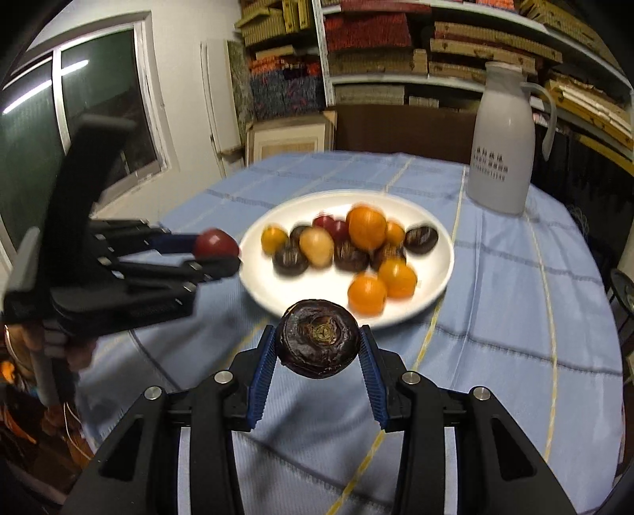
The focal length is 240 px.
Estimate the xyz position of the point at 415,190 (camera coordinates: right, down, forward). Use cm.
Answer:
(19.8, -16.5, 45.9)

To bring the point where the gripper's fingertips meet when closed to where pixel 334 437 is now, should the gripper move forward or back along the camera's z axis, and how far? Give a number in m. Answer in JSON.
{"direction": "forward", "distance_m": 0.020}

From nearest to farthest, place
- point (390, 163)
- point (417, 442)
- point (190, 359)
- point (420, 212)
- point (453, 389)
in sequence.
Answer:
point (417, 442), point (453, 389), point (190, 359), point (420, 212), point (390, 163)

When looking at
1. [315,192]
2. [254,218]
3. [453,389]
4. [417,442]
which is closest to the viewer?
[417,442]

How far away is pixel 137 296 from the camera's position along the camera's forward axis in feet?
0.306

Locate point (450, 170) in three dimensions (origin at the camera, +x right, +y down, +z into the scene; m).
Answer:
(0.346, -0.261, 0.537)

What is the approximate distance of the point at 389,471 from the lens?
0.123 m

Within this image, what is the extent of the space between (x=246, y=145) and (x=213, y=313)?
153.5cm

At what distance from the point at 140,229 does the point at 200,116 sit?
1460mm

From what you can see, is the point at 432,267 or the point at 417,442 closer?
the point at 417,442

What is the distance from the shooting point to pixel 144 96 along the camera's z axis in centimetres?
83.8

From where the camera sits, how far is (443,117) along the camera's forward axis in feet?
2.922

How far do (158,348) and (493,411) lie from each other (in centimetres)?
29.7

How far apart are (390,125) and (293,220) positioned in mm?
1037

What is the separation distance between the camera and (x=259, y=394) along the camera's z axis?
77 millimetres

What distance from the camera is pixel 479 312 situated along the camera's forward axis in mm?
216

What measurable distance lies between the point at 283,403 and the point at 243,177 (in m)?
0.609

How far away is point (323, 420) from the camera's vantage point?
0.160 metres

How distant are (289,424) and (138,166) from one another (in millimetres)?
1514

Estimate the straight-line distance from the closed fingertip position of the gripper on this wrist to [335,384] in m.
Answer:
0.080

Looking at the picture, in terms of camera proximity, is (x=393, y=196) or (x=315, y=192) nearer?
(x=393, y=196)

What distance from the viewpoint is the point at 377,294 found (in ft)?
0.693

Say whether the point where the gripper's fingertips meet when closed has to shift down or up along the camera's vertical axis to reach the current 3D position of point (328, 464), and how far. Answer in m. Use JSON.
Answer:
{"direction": "down", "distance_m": 0.102}

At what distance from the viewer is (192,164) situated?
125.1 cm

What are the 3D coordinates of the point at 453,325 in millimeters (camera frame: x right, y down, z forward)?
(131, 54, 210)

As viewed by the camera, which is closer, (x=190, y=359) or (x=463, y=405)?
(x=463, y=405)

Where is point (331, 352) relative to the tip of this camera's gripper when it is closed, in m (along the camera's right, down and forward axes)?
(0.005, 0.002, -0.021)
